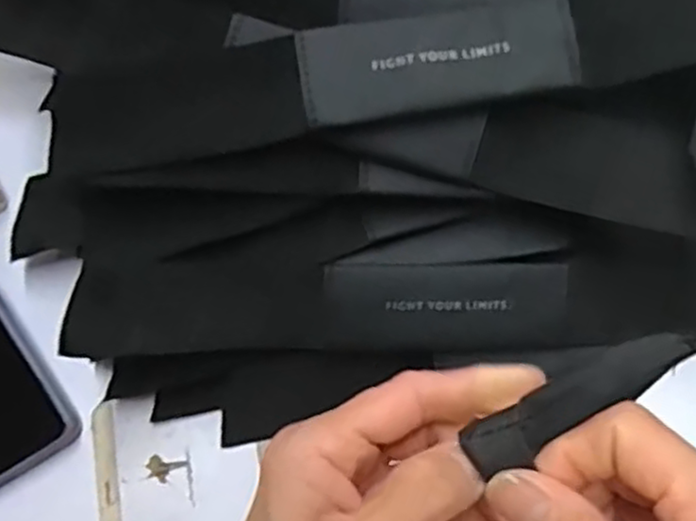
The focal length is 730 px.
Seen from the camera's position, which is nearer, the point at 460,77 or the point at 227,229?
the point at 460,77

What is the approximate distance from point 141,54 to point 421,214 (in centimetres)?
12.6

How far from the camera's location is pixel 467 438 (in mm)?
213

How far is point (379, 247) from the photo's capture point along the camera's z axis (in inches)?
12.35

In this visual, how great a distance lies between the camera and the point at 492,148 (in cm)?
28.5

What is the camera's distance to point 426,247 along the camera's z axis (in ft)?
1.038

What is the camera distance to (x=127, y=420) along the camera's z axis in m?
0.342

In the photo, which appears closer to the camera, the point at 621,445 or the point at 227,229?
the point at 621,445

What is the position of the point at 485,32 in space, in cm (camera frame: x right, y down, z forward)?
(5.3, -8.6, 27.9)

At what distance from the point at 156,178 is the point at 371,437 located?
14.0 cm

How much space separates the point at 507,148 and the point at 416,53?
0.050 m

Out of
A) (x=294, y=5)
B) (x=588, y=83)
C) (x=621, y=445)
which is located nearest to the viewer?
(x=621, y=445)

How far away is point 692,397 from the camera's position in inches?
12.87

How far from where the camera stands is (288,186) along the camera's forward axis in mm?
299

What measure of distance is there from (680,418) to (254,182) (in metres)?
0.226

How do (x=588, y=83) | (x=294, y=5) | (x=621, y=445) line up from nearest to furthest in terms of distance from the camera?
1. (x=621, y=445)
2. (x=588, y=83)
3. (x=294, y=5)

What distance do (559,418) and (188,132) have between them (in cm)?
17.4

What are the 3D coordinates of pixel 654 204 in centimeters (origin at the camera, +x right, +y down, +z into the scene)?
(11.9, -2.2, 27.1)

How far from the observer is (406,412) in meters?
0.226

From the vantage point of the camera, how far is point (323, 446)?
0.215m

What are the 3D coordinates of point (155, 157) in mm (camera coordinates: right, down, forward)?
(-72, -38, 292)

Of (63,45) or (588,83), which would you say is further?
(63,45)

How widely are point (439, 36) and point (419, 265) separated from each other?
3.70 inches
